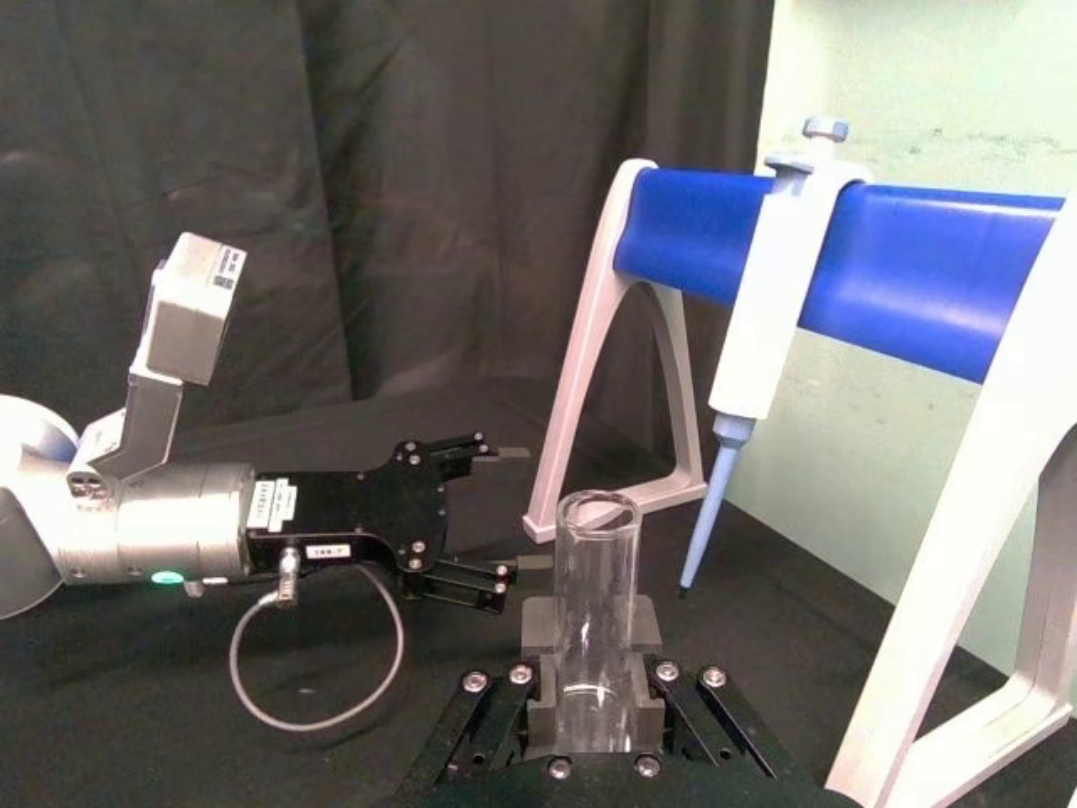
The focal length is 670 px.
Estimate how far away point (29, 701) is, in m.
0.363
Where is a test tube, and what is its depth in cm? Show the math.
Pixel: (596, 547)
Endpoints: (556, 621), (632, 623)
Span in the image = sqrt((632 - 556)^2 + (623 - 621)^2) = 76 px
Actual span: about 1.6 cm
Depth = focal length * actual span / span in the image = 670 * 1.6 / 76 = 14.1 cm
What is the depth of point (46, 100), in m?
0.554
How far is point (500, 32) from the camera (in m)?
0.681
